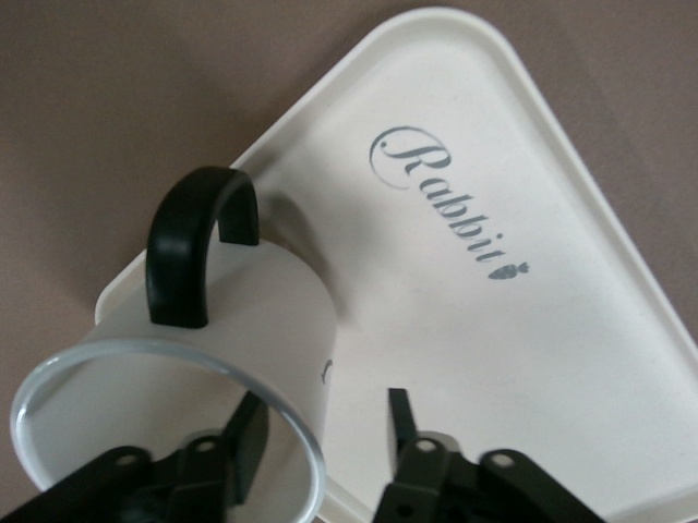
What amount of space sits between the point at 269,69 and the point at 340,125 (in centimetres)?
3.3

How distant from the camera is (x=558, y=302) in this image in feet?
0.630

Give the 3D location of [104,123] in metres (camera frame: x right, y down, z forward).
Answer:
(-0.100, -0.058, 0.170)

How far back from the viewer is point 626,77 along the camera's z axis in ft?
0.499

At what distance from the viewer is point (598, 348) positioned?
0.664 ft

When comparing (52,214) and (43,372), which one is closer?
(43,372)

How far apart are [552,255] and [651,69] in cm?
7.6

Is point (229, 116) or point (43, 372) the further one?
point (229, 116)

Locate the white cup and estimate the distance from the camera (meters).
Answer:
[263,316], 0.134 meters

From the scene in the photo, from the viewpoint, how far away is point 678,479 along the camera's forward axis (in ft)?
0.788

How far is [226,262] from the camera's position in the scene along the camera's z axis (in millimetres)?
152

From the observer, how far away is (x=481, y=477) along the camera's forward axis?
0.354 feet

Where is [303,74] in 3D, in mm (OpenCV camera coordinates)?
(-18, -72, 158)

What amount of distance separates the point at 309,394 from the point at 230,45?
0.127m

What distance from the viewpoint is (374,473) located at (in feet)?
0.825

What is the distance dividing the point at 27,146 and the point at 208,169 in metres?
0.104

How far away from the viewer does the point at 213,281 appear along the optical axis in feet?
0.455

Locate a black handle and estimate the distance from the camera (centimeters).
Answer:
(197, 251), 11.1 centimeters

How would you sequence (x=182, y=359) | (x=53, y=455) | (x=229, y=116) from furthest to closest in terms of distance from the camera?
(x=229, y=116) > (x=53, y=455) > (x=182, y=359)

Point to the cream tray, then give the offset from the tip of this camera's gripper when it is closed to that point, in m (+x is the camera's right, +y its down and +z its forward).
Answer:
[524, 328], offset (0.092, -0.033, 0.036)
